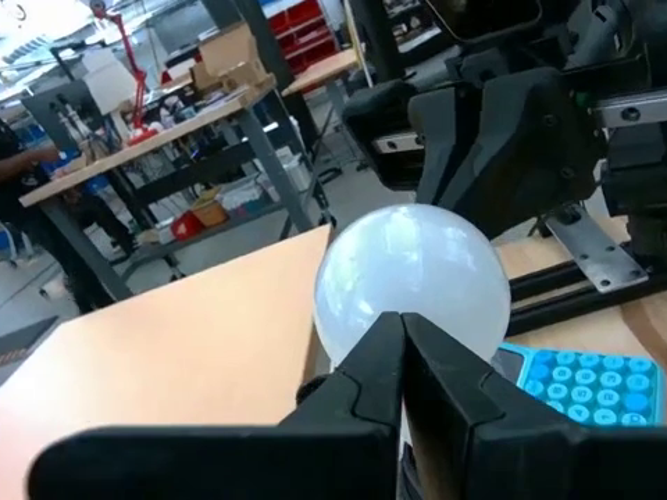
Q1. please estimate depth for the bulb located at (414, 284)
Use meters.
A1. 0.118 meters.

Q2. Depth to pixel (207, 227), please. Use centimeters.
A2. 266.3 centimeters.

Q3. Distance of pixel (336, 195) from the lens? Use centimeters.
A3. 341.2 centimeters.

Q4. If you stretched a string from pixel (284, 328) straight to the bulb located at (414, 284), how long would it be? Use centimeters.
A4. 58.4 centimeters.

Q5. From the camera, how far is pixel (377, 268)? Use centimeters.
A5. 12.2 centimeters.

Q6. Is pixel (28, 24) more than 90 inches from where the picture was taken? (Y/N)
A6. Y.

